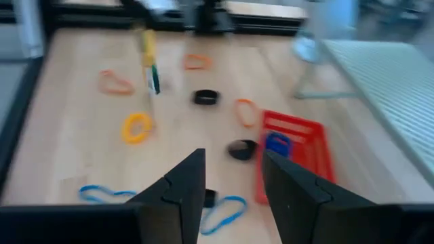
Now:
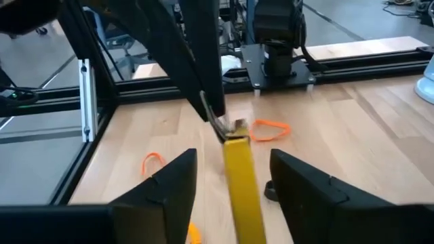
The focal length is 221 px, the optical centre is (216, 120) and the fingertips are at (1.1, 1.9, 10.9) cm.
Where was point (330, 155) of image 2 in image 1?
[235, 81]
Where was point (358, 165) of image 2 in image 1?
[251, 89]
